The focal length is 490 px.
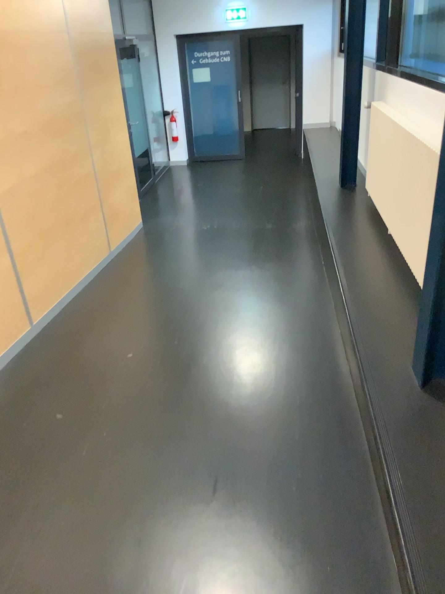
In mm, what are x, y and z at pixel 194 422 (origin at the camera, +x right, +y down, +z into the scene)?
(-128, 629, 2352)

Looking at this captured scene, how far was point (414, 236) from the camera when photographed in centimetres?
285

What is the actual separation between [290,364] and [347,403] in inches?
18.5

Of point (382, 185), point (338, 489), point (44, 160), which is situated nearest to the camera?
point (338, 489)

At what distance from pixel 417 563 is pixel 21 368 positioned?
2334 millimetres

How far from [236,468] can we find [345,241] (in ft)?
7.26

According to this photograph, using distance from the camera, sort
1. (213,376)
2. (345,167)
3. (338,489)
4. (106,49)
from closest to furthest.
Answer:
(338,489) → (213,376) → (106,49) → (345,167)

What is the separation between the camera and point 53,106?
3619 mm

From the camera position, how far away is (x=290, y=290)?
376 cm

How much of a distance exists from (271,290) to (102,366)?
147cm

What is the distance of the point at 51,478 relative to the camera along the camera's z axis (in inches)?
81.1

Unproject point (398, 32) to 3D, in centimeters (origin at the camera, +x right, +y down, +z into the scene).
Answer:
(145, -210, 402)

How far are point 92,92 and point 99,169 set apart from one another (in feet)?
2.14

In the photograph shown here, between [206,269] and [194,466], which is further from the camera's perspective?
[206,269]

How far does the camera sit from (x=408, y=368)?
2.26m

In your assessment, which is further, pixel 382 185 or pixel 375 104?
pixel 375 104

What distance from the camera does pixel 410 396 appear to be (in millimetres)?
2096

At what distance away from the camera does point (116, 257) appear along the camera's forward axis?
4.78 meters

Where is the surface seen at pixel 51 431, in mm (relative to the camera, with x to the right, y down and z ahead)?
(-818, 676, 2361)

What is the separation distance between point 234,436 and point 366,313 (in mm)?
1046

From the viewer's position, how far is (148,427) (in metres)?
2.35

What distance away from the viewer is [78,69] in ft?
13.6

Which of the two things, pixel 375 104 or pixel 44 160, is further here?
pixel 375 104
